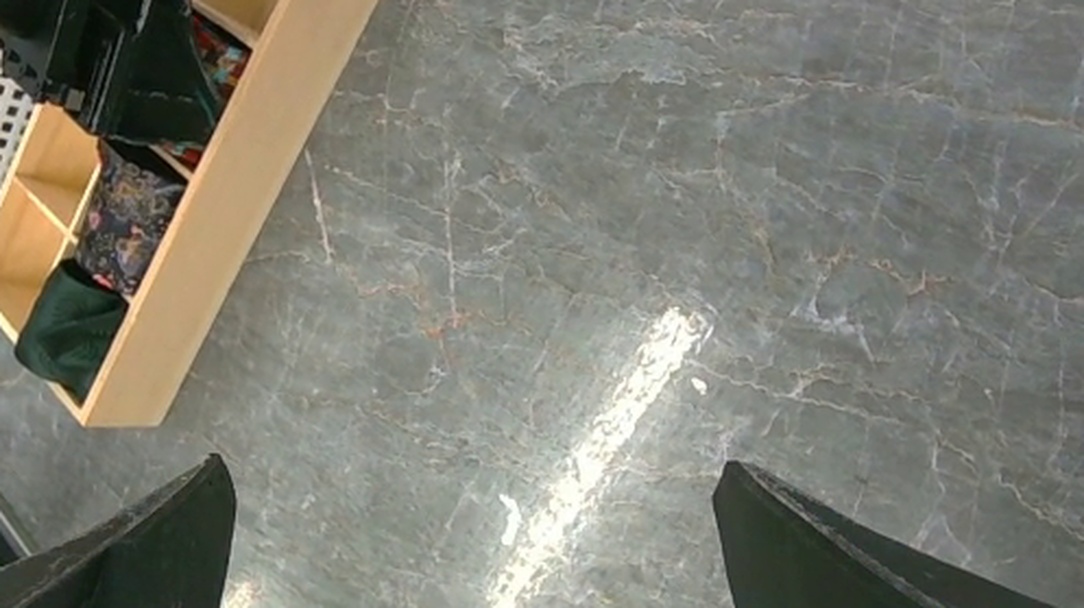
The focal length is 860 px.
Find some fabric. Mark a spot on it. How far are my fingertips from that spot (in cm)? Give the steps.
Where the fingertips would meet: at (475, 485), depth: about 14.9 cm
Fabric: at (77, 319), depth: about 46.2 cm
Forward = object depth - fingertip depth = 46.2 - 14.9 = 31.3 cm
Right of the fingertips: about -22.1 cm
Down from the fingertips: about -4.6 cm
Distance = sqrt(forward^2 + right^2 + down^2) = sqrt(31.3^2 + (-22.1)^2 + (-4.6)^2) = 38.6 cm
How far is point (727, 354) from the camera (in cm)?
35.0
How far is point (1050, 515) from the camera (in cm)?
29.1
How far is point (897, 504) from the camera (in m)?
0.315
